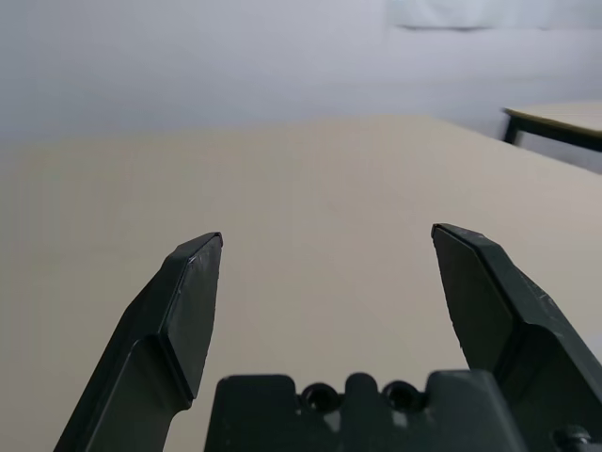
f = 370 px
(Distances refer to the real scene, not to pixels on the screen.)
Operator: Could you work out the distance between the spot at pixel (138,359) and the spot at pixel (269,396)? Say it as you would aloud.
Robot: three centimetres
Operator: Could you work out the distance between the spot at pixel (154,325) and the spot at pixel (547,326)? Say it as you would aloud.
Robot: eight centimetres
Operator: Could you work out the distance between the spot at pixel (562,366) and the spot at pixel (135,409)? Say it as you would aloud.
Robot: nine centimetres
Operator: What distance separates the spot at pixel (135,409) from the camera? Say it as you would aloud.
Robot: eight centimetres
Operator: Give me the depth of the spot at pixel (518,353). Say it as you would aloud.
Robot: eight centimetres
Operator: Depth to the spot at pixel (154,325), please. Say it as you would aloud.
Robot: eight centimetres
